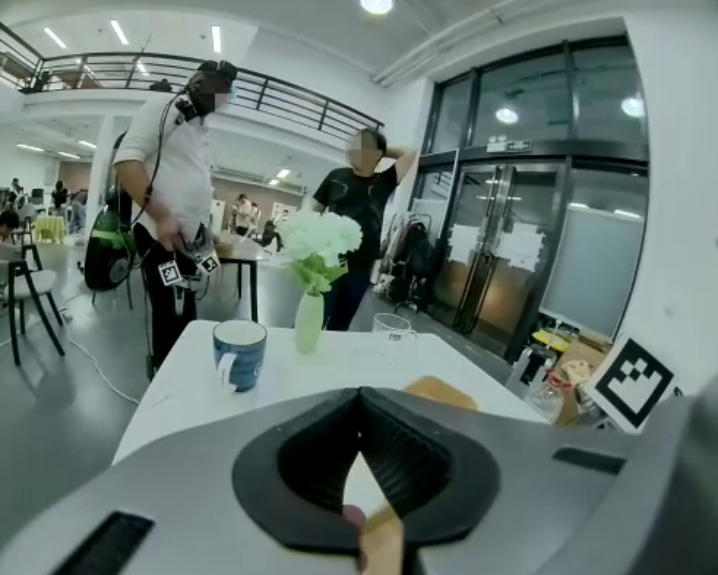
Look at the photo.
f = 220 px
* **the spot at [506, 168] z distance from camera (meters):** 2.39
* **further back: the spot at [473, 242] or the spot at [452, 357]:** spot at [473, 242]
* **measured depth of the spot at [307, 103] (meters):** 3.34
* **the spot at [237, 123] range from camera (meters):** 2.91
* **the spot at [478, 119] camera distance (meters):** 2.70
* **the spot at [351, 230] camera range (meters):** 0.36
